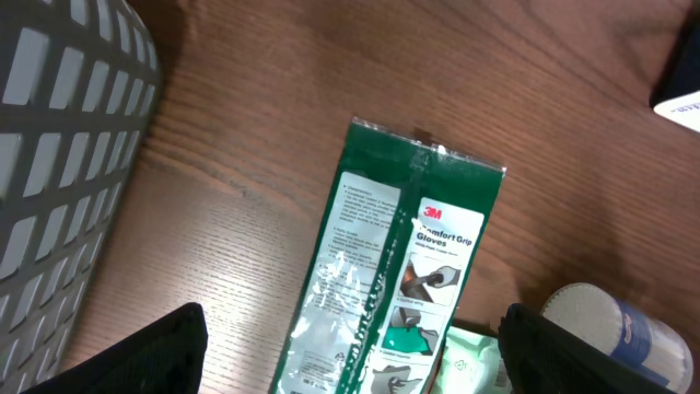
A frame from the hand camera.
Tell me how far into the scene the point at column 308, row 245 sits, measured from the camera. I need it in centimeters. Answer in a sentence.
It's roughly 30.4 cm from the lens.
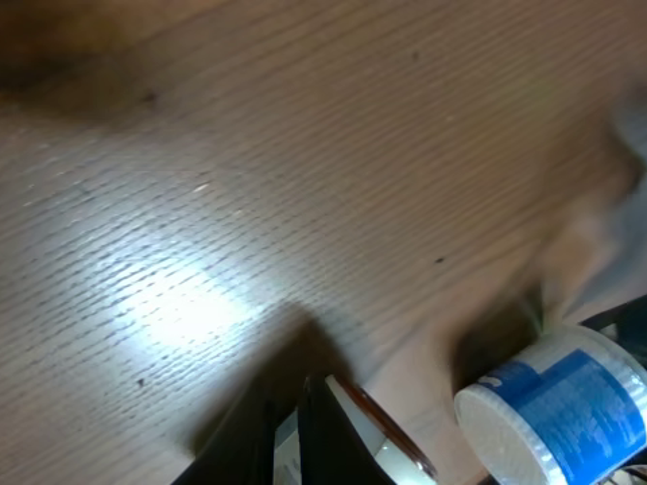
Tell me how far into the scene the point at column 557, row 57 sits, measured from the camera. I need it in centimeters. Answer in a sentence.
It's roughly 22.2 cm from the lens.
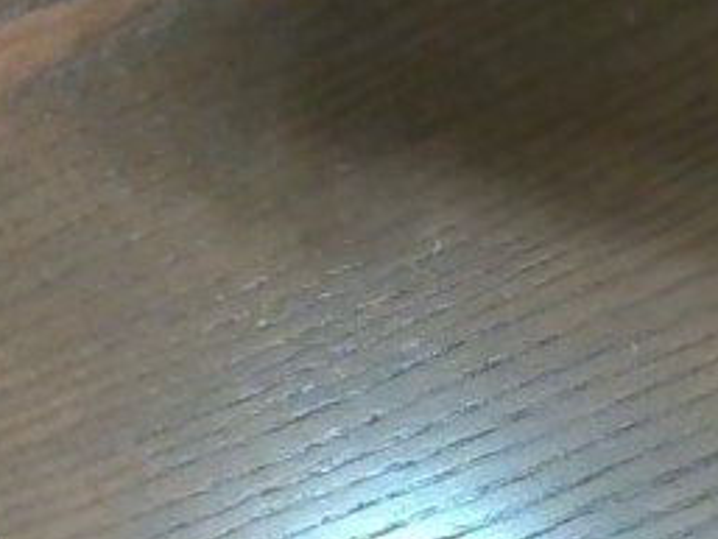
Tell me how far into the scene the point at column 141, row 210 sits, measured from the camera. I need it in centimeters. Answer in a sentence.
It's roughly 17.7 cm from the lens.
